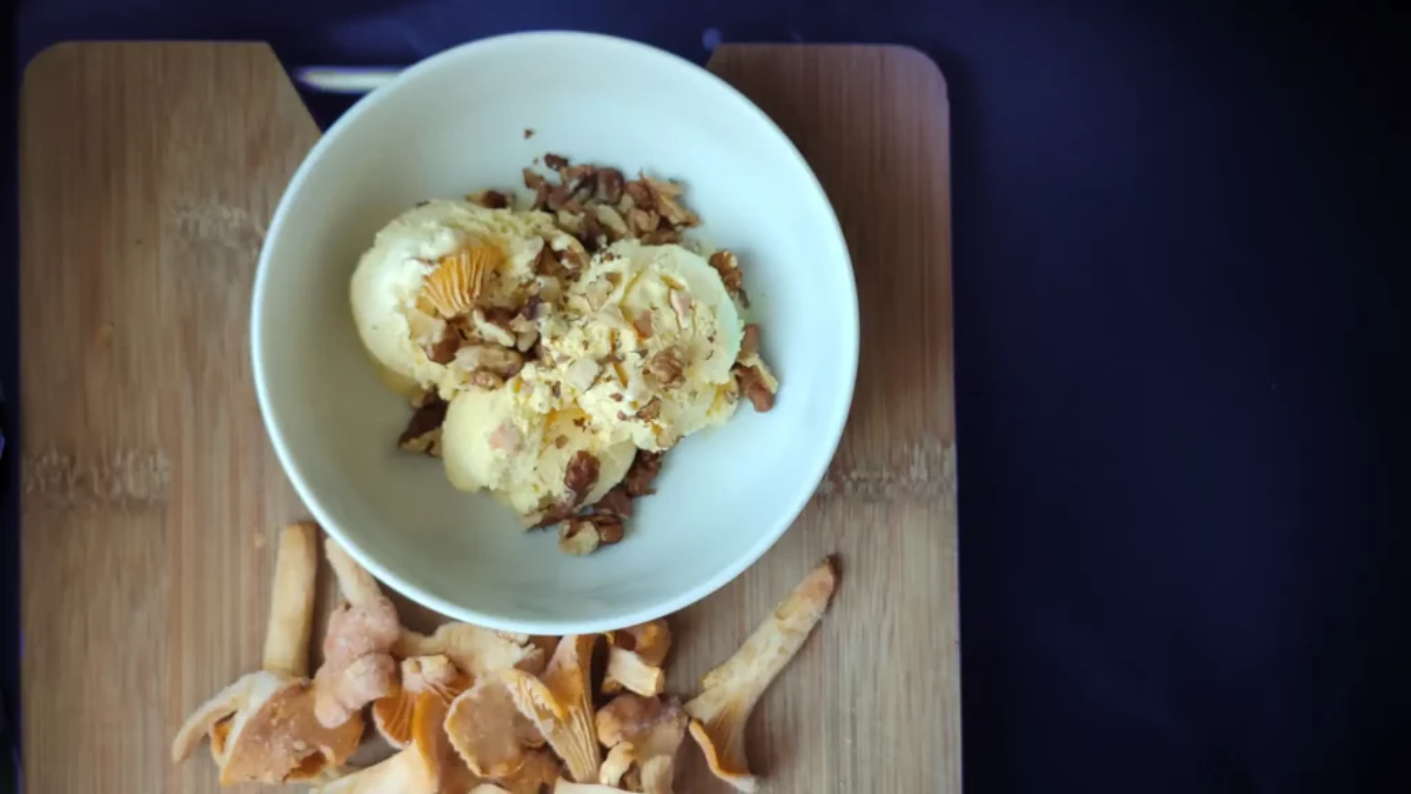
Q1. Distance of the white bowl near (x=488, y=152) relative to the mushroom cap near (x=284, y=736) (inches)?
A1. 6.5 inches

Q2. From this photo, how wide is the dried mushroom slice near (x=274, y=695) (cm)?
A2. 3.7 centimetres

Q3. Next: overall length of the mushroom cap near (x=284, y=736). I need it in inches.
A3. 1.6 inches

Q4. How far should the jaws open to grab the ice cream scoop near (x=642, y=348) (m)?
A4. 0.056 metres

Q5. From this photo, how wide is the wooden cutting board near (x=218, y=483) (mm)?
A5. 255 millimetres

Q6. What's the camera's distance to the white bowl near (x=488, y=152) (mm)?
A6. 343 millimetres

